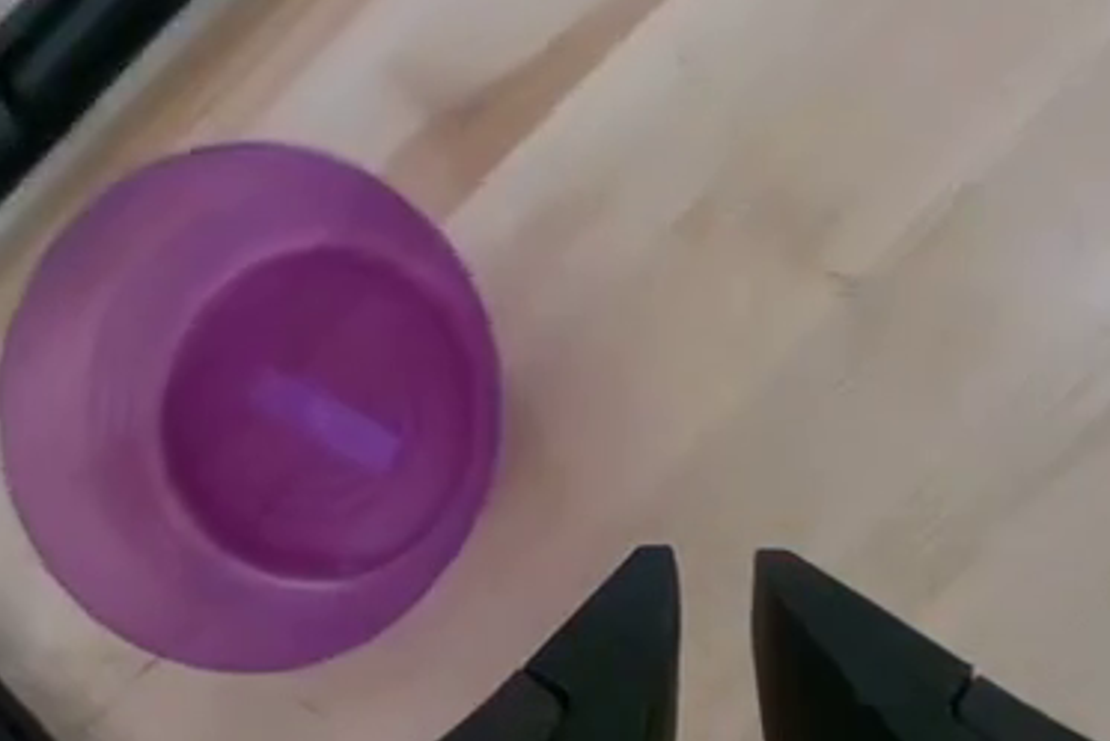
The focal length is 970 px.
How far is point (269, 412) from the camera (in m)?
0.274
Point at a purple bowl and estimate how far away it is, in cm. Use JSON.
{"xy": [251, 367], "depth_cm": 27.4}
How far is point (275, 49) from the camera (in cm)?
27.9
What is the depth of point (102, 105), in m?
0.278
